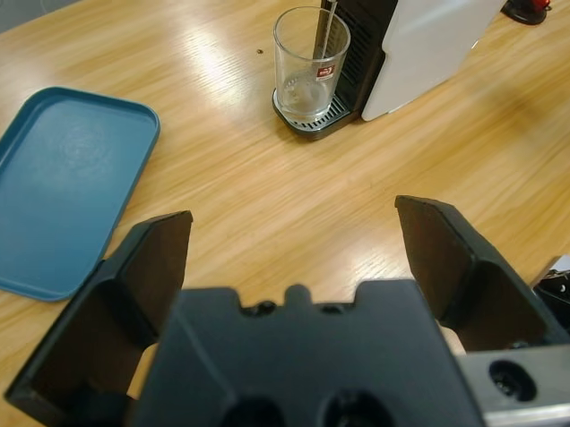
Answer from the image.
From the camera's viewpoint, the closer of the spot at (117, 89) and the spot at (543, 78) is the spot at (117, 89).
The spot at (253, 218) appears at a camera distance of 30 centimeters.
From the lens, the spot at (136, 215) is about 29 centimeters away.
Seen from the camera, the spot at (364, 64) lies at a depth of 28 centimeters.
The spot at (30, 245) sits 27 centimeters from the camera.
